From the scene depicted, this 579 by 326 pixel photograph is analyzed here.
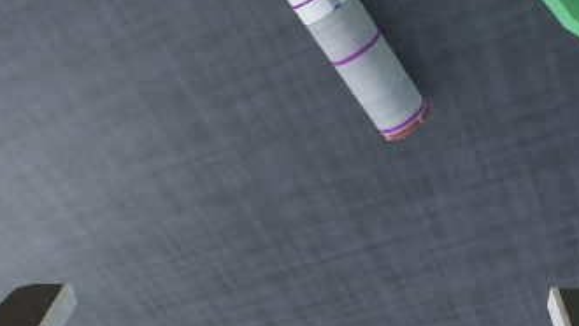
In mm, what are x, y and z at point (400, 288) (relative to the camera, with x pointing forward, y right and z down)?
(261, 48, 54)

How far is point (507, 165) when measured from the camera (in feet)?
0.72

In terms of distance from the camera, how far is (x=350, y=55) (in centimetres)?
19.1

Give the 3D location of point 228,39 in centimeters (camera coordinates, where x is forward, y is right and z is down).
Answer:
(21.7, -2.0, -4.2)

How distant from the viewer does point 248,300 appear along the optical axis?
11.02 inches

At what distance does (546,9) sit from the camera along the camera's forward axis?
0.622 feet

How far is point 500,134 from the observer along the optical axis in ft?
0.70

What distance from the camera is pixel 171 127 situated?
0.24 m

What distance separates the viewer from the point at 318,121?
0.743 feet

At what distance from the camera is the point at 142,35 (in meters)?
0.22
